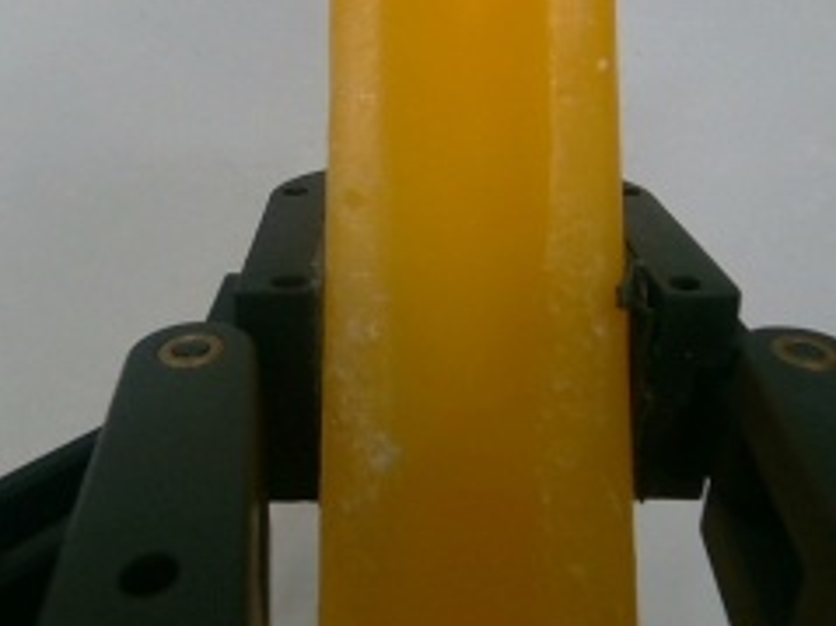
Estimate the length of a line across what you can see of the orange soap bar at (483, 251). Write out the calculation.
Physical span ≈ 3.3 cm
Endpoints: (327, 251), (620, 251)
Span in the image = 620 - 327 = 293 px
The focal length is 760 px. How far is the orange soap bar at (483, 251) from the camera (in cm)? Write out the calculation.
Depth = focal length · physical span / span in the image = 760 · 3.3 / 293 = 8.6 cm
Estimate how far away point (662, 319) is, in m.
0.079
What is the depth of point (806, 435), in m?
0.064
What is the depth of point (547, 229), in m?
0.084
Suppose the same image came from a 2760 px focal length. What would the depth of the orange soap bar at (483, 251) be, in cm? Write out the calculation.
Depth = focal length · physical span / span in the image = 2760 · 3.3 / 293 = 31.1 cm
